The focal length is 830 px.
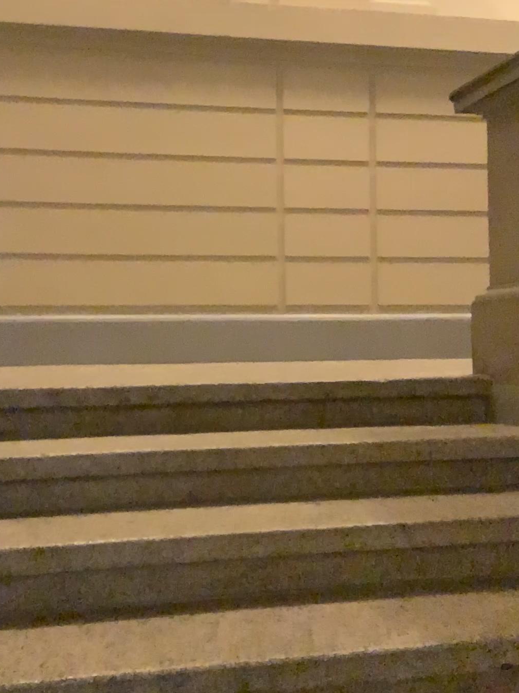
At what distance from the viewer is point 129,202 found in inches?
191

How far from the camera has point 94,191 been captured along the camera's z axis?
4796mm

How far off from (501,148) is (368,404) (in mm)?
907

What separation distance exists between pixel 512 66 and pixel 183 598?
185 cm

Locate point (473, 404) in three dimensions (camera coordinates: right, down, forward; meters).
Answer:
(0.69, 0.18, 2.70)

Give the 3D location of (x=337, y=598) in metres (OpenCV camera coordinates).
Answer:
(0.18, 0.57, 1.92)

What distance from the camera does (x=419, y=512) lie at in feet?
6.65

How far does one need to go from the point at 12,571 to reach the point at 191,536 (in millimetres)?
396

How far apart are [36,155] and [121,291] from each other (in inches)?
36.3

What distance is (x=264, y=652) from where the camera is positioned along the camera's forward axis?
160 cm

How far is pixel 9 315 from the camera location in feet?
15.2

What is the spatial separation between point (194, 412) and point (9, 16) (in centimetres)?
327

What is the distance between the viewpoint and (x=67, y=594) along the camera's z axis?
1813mm

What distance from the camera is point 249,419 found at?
246cm

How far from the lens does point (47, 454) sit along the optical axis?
213cm

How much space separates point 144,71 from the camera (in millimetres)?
4908

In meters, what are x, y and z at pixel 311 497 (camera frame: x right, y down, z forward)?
(0.13, 0.40, 2.20)
